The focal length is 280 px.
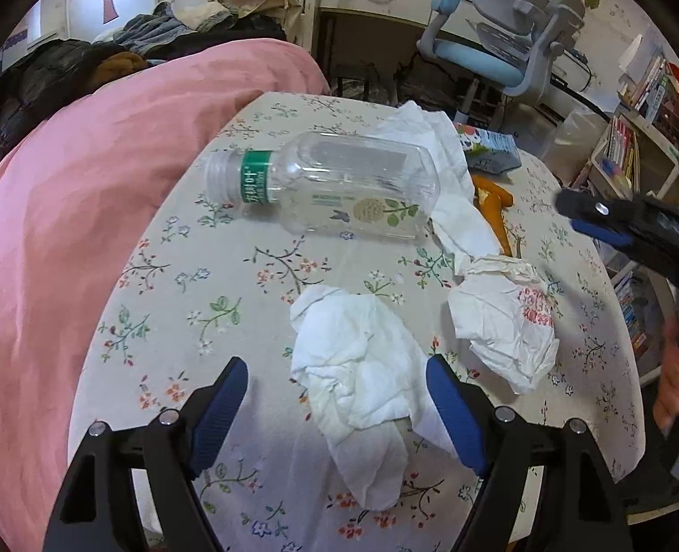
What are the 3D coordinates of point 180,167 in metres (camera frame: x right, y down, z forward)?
(-0.152, -0.107, 0.221)

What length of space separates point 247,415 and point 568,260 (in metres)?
0.327

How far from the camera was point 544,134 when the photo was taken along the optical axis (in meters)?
0.678

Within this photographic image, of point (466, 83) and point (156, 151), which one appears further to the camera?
point (466, 83)

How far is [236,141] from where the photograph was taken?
0.257 meters

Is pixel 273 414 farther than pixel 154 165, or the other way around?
pixel 154 165

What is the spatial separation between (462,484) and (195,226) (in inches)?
9.58

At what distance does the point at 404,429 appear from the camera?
0.125 m

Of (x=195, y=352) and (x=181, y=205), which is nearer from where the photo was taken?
(x=195, y=352)

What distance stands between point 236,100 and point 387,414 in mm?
387

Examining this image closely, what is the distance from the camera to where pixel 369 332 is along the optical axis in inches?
6.15

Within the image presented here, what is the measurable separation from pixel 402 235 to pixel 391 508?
0.177 m

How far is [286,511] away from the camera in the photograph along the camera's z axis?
9.3 centimetres

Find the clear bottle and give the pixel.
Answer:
[337, 185]

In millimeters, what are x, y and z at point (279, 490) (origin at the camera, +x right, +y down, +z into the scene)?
(-28, 100, 99)

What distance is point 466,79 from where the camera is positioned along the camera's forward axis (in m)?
1.167

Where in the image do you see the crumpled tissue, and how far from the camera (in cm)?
(360, 370), 14.2 cm

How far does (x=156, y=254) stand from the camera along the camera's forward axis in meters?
0.165

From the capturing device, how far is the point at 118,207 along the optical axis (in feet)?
0.553
